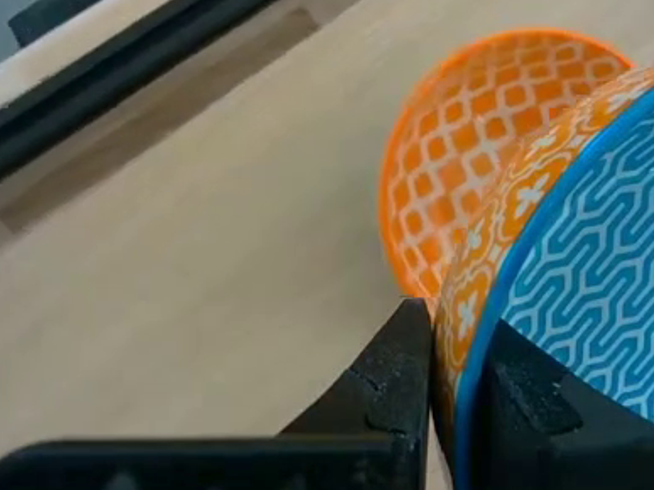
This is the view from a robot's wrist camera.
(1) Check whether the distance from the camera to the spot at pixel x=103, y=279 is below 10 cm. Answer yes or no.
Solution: No
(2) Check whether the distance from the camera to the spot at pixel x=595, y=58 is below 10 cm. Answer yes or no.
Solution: No
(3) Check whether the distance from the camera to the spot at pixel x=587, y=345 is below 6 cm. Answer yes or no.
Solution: No
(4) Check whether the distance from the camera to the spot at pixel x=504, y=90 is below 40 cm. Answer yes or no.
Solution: Yes
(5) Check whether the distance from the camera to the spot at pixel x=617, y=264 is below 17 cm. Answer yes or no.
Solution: Yes
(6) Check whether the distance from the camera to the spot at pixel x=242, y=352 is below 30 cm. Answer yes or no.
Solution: Yes
